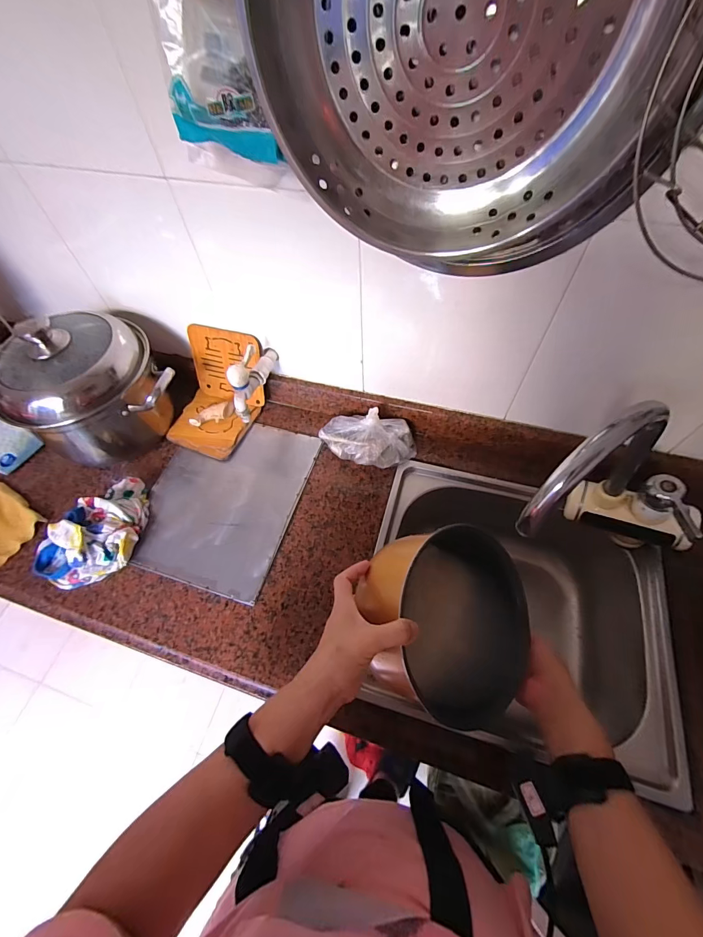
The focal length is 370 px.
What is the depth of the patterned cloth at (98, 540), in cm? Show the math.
Opposite edges: (33, 565), (149, 513)
True span: about 19.5 cm
Span in pixels = sqrt((149 - 33)^2 + (565 - 513)^2) = 127 px
Depth = focal length * true span / span in pixels = 370 * 19.5 / 127 = 56.8 cm
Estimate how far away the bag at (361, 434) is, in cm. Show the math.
Opposite edges: (318, 437), (413, 437)
True span: about 16.3 cm
Span in pixels = 413 - 318 = 95 px
Depth = focal length * true span / span in pixels = 370 * 16.3 / 95 = 63.5 cm
